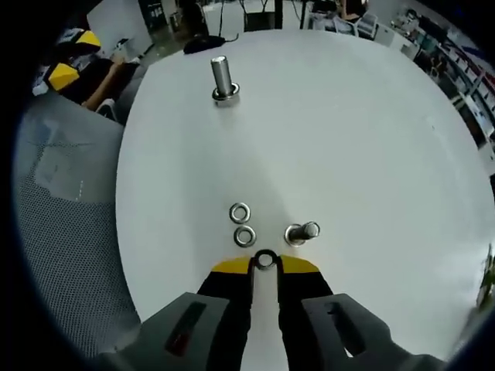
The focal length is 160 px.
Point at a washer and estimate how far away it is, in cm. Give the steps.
Location: (240, 205)
Edge pixels: (229, 213), (250, 213)
Size in the image = 250 − 229 = 21 px
Actual size ≈ 1.9 cm
Distance from the camera = focal length × actual size / size in the image = 160 × 1.9 / 21 = 14.5 cm
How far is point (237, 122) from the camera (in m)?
0.18
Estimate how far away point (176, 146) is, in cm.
17.6
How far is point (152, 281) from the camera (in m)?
0.12
